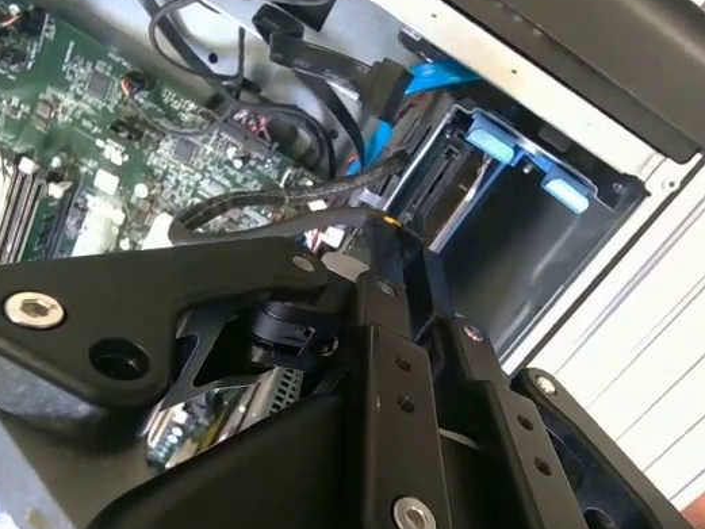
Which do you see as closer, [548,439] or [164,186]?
[548,439]

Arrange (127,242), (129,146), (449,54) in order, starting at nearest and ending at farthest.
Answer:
(449,54), (129,146), (127,242)

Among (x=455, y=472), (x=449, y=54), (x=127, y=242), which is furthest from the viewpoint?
(x=127, y=242)

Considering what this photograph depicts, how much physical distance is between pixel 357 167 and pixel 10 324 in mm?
198

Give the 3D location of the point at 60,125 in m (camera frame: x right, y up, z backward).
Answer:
(-0.179, 0.085, -0.337)

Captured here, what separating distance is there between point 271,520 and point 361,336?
0.039 meters

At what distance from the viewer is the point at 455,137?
0.185 meters

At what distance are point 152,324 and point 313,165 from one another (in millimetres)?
262

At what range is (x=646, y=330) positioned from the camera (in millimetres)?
361

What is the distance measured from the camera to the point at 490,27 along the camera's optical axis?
6.01 inches

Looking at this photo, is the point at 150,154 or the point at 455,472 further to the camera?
the point at 150,154

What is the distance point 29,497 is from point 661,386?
41.2 cm

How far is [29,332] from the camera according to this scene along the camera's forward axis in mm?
68

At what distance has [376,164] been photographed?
21.0 cm

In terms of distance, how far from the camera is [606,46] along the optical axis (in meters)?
0.150

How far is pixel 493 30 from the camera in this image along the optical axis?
0.500 feet

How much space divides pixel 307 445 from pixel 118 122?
0.308 metres

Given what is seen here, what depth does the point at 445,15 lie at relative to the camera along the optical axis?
6.01 inches

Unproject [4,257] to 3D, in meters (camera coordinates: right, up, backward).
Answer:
(-0.228, 0.004, -0.360)

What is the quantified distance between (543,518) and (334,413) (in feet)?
0.113

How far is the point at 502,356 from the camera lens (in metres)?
0.205

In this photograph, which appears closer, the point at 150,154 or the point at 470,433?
the point at 470,433

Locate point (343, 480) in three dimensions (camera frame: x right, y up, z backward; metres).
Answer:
(-0.001, -0.030, -0.073)
